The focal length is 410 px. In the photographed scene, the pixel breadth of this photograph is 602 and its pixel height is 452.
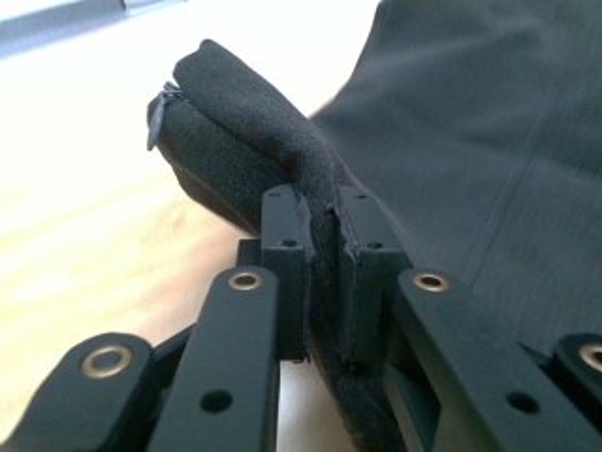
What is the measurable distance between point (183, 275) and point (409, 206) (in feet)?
0.408

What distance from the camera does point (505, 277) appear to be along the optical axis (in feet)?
0.637

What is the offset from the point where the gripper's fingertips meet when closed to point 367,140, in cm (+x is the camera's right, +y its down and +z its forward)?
(3.4, -5.4, 13.8)

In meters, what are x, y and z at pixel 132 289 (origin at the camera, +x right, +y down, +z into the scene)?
(-0.084, 0.031, 0.200)

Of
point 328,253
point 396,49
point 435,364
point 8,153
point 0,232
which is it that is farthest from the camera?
point 396,49

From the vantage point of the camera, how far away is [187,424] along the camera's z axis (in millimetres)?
48

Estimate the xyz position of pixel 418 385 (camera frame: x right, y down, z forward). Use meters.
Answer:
(0.022, 0.030, 0.077)

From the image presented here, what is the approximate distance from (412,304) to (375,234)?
24mm

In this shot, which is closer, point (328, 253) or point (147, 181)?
point (328, 253)

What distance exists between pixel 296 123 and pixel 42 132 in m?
0.216

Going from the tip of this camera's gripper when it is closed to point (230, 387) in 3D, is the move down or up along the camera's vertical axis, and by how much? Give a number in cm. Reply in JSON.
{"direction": "down", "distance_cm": 1.9}

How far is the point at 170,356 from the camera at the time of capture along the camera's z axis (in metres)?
0.069

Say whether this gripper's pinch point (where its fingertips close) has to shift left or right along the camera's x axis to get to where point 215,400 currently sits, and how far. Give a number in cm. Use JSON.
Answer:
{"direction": "left", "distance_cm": 1.7}

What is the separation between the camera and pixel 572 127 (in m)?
0.230

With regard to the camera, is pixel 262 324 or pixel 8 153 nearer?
pixel 262 324

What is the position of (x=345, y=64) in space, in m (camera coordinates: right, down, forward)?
(0.031, -0.114, 0.291)

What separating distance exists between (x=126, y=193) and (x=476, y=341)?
0.215 meters

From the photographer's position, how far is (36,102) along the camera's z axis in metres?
0.275

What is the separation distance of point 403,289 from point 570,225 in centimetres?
17.5

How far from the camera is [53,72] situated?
29.2 cm

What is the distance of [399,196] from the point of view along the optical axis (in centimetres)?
22.7

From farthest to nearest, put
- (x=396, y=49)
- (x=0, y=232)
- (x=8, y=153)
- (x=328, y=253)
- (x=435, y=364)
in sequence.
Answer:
(x=396, y=49)
(x=8, y=153)
(x=0, y=232)
(x=328, y=253)
(x=435, y=364)

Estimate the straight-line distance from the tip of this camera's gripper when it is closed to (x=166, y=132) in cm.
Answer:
6.3

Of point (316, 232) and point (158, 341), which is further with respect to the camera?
point (158, 341)

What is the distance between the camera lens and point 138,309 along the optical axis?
0.194 meters

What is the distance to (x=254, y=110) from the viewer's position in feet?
0.410

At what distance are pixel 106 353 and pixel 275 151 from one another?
7.8 centimetres
